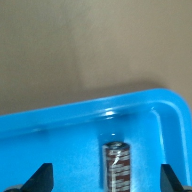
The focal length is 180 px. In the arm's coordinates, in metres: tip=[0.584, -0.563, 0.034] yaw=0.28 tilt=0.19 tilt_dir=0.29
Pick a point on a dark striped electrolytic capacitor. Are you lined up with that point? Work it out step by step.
Dark striped electrolytic capacitor: at (117, 174)
Spot straight below the gripper: (104, 166)
Gap right in the image ≈ 0.011 m
Gap up in the image ≈ -0.007 m
Image right, in the arm's axes = (cos(yaw), sin(yaw)) = (cos(0.28), sin(0.28)) = (0.961, 0.276)
Image up, in the arm's axes = (-sin(yaw), cos(yaw)) = (-0.276, 0.961)
Move = gap right × image right + gap up × image up = 0.011 × (0.961, 0.276) + (-0.007) × (-0.276, 0.961) = (0.013, -0.004) m
Target = tip + move = (0.584, -0.563) + (0.013, -0.004) = (0.597, -0.567) m
Distance to move = √(0.013² + (-0.004)²) = 0.014 m
Lined up (within 0.02 m)? 0.014 < 0.02, so yes
